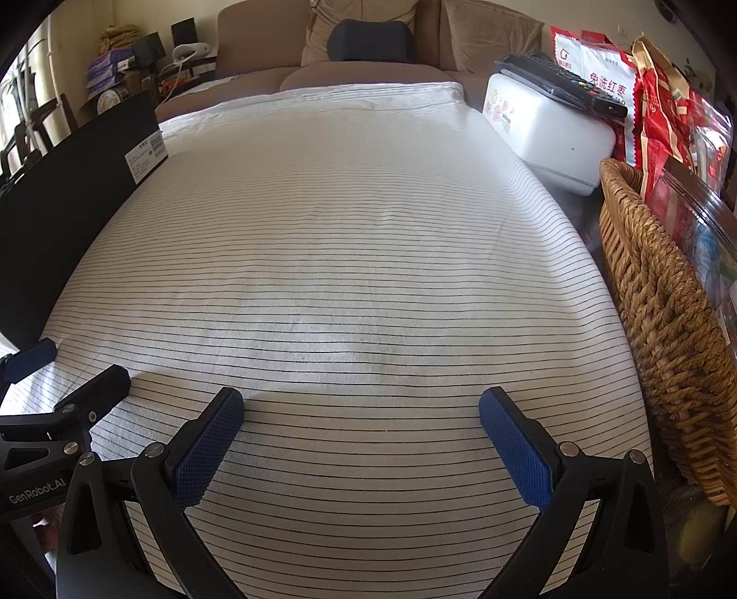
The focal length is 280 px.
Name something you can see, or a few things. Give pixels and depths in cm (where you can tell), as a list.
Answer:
- brown sofa (368,73): 75.2 cm
- white container (553,129): 18.5 cm
- wicker basket (663,314)

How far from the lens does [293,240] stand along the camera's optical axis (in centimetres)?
17.7

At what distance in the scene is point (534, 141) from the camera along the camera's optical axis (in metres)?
0.203

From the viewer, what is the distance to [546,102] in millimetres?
166

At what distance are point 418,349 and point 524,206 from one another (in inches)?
6.78

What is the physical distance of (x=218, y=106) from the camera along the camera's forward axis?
1.302 feet

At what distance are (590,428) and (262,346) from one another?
173 mm

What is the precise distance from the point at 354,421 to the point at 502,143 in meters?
0.305

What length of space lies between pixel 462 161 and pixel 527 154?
70 mm

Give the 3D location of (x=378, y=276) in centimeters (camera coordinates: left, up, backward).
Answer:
(-0.9, 1.7, -15.8)

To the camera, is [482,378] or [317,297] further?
[317,297]

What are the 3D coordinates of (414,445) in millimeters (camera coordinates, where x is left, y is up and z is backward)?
(-21, -57, -104)

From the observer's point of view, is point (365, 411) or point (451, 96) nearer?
point (365, 411)

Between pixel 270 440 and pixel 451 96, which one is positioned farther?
pixel 451 96

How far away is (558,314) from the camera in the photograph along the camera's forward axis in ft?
0.461

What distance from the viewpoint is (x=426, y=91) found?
360mm

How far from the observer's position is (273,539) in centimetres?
7.9

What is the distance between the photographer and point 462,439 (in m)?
0.104
